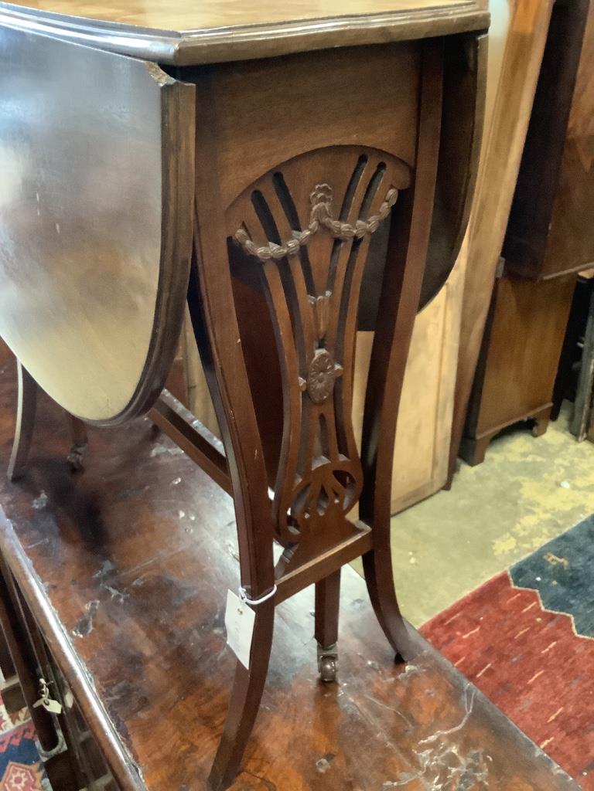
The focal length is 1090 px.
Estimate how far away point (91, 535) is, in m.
1.427
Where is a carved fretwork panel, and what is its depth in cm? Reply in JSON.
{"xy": [309, 327], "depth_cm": 97.7}
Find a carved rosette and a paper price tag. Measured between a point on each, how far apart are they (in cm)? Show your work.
Carved rosette: at (322, 376), depth ~ 100.4 cm
Paper price tag: at (239, 627), depth ~ 108.0 cm
Gap across the image ~ 26.1 cm
Depth gap = 108.0 - 100.4 = 7.6 cm
Total distance = sqrt(gap across the image**2 + depth gap**2) = sqrt(26.1**2 + 7.6**2) = 27.2 cm
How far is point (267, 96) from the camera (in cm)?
86.8
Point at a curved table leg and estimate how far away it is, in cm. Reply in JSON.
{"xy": [397, 355], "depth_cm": 106.3}
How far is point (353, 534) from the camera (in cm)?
112.9
